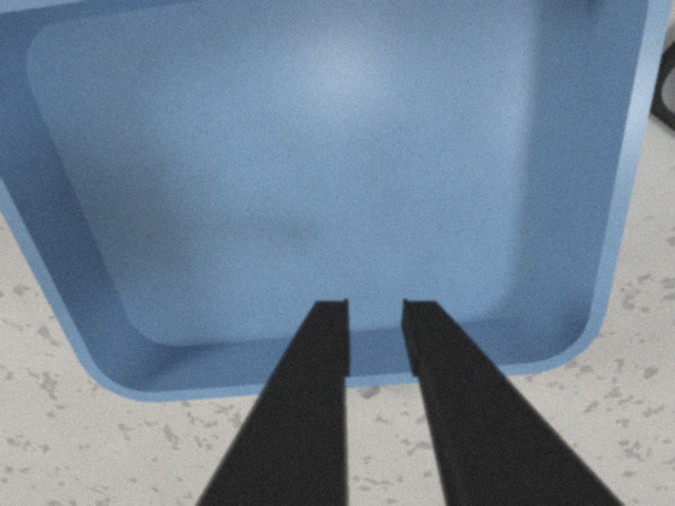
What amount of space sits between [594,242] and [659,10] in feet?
0.207

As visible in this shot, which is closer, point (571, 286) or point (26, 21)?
point (26, 21)

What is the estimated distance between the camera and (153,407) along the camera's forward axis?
199mm

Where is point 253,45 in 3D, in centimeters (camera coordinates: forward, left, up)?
(12.5, 2.6, 6.4)

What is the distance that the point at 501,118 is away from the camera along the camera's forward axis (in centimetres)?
13.3

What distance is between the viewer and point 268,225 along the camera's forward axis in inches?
5.97

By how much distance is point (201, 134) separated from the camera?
0.450 feet

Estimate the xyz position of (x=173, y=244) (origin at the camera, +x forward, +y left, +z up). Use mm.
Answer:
(156, 63, 3)

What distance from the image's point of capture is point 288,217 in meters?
0.150

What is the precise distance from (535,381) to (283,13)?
0.182 meters

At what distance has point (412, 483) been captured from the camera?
0.729 feet

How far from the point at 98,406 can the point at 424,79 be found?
0.680 feet

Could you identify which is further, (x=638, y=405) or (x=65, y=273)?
(x=638, y=405)

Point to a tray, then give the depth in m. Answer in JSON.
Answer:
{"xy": [320, 176], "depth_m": 0.143}

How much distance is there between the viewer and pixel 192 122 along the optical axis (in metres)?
0.135

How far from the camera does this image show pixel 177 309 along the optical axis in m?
0.169

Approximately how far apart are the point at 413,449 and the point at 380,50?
0.186 metres

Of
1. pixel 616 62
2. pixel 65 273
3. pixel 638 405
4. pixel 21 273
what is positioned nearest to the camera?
pixel 616 62
